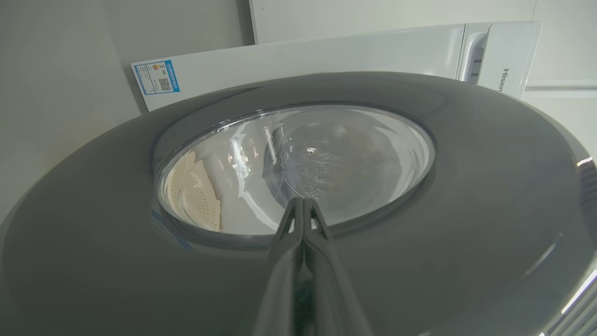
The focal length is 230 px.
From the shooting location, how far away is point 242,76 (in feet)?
1.330

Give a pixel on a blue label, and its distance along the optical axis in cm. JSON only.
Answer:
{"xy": [158, 76], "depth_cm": 43.2}

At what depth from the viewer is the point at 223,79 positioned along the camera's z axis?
41.3cm

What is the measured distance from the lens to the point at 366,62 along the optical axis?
15.31 inches

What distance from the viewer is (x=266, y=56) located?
1.287 feet

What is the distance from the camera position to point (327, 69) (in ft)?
1.273

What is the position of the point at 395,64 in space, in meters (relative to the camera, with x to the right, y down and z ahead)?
(0.165, -0.200, 0.391)

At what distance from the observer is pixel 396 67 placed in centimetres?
39.1

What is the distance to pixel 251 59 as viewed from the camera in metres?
0.396

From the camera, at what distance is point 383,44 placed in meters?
0.379
